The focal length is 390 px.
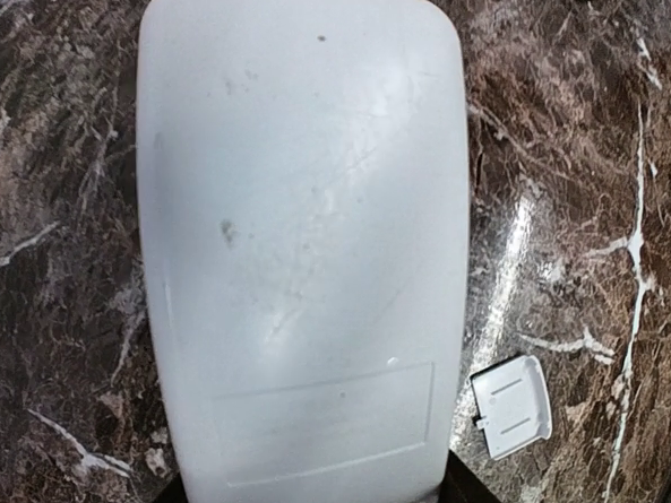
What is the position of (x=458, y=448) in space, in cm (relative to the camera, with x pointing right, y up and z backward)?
(6.2, -9.6, -16.9)

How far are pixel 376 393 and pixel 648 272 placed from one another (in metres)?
0.225

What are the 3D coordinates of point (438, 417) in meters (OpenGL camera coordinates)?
(0.019, -0.031, -0.066)

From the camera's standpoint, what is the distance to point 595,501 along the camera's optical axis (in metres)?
0.171

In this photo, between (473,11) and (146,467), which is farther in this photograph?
(473,11)

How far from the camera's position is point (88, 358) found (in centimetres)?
16.2

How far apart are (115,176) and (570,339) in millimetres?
250

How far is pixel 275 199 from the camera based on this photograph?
0.170 ft

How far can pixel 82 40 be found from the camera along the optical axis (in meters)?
0.177

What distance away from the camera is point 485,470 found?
7.6 centimetres

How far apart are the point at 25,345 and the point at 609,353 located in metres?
0.326

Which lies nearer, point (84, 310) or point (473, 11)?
point (84, 310)

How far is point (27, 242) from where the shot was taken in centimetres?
16.4

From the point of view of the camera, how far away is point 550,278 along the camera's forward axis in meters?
0.180

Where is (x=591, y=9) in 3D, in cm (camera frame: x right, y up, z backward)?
(18.8, 17.5, -20.2)

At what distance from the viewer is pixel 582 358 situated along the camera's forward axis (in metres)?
0.178

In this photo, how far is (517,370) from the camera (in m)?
0.173

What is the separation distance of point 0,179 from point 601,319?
0.355 metres

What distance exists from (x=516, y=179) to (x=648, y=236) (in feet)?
0.346

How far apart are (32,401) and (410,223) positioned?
0.723ft

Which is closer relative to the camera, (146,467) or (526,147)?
(146,467)
